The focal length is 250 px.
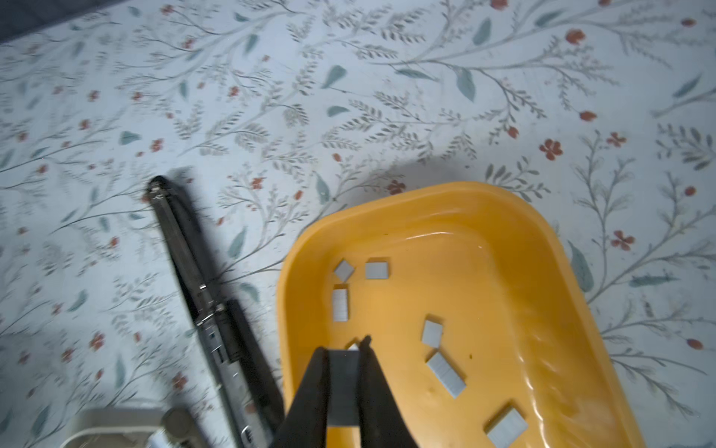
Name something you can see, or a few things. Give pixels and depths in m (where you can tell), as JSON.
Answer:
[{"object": "long black stapler", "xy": [205, 302], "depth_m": 0.207}, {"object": "yellow tray", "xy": [387, 202]}]

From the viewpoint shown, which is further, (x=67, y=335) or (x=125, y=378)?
(x=67, y=335)

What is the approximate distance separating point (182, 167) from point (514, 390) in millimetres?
354

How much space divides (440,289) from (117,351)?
30.7 centimetres

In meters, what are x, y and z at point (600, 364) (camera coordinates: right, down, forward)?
(0.120, 0.064, 0.118)

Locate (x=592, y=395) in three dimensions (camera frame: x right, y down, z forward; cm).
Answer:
(12.4, 8.3, 12.6)

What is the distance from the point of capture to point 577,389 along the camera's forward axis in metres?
0.137

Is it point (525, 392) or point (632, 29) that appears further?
point (632, 29)

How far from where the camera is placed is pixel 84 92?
340mm

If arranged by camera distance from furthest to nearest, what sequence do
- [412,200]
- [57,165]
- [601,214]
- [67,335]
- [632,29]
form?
[57,165], [67,335], [632,29], [601,214], [412,200]

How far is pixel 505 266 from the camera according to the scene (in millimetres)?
181

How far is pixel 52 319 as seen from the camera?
10.54 inches

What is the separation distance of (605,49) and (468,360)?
0.271 meters

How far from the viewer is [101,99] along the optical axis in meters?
0.330

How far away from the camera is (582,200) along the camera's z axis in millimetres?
193

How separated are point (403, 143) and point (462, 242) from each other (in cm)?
9.8

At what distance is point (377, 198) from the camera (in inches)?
8.92

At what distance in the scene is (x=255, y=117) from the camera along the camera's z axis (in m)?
0.274
